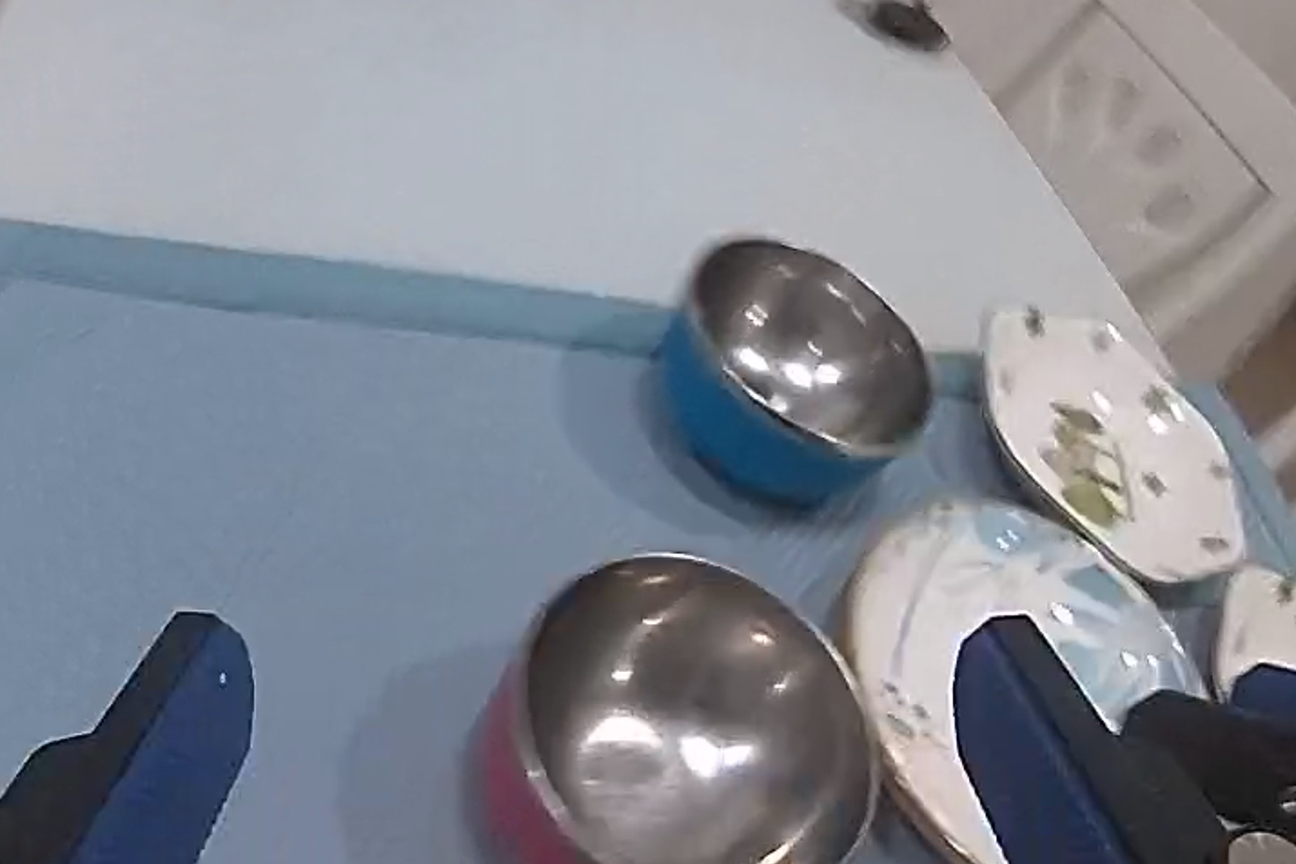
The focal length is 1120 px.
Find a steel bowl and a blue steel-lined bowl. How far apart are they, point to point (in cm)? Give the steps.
Steel bowl: at (690, 748), depth ≈ 33.6 cm
Blue steel-lined bowl: at (810, 338), depth ≈ 46.6 cm
Difference in the image plane ≈ 14.3 cm
Depth difference = 46.6 - 33.6 = 13.0 cm
Distance = sqrt(difference in the image plane^2 + depth difference^2) = sqrt(14.3^2 + 13.0^2) = 19.3 cm
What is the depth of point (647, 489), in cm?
42.1
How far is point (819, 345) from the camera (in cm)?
46.5
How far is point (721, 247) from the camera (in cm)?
44.9
